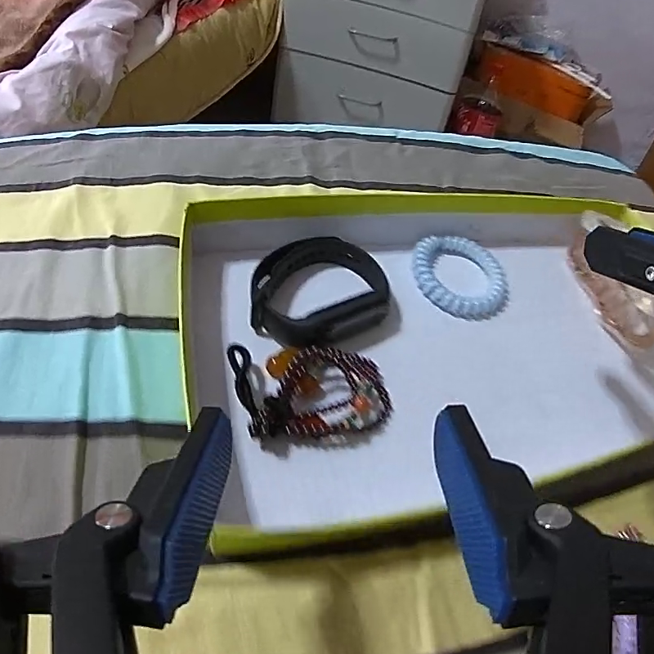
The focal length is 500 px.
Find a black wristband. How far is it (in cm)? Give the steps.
Location: (358, 314)
Edge pixels: (251, 292), (389, 292)
Span in pixels = 389 - 251 = 138 px
Physical span ~ 6.2 cm
Depth = focal length * physical span / span in pixels = 500 * 6.2 / 138 = 22.5 cm
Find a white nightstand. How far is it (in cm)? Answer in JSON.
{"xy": [380, 1], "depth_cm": 85.1}
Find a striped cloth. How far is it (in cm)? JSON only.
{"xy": [3, 391], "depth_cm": 17.8}
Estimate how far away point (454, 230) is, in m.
0.275
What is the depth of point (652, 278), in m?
0.153
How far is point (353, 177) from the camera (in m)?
0.311
